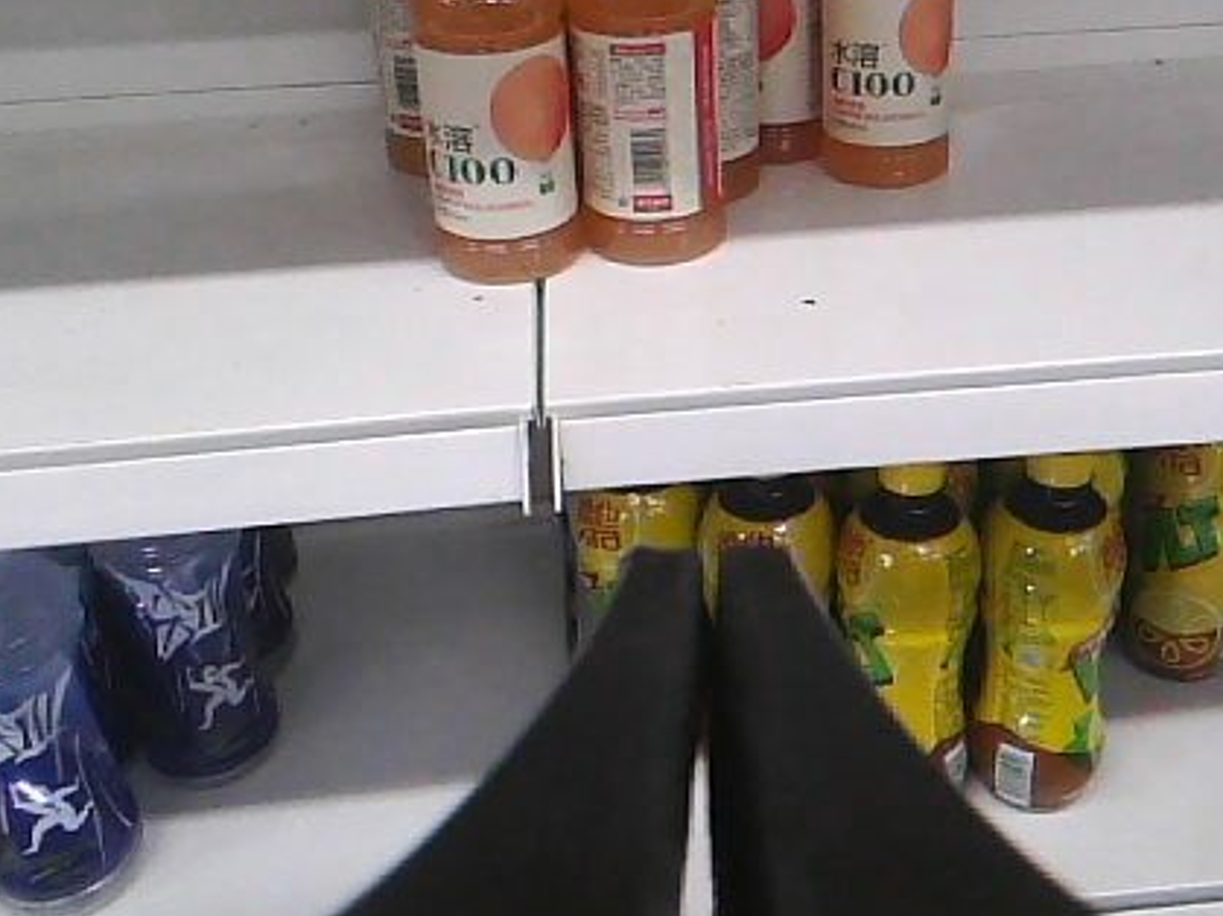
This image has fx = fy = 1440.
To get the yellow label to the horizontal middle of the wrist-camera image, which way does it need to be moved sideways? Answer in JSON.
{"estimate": "left"}
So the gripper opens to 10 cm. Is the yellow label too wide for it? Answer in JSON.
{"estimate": false}
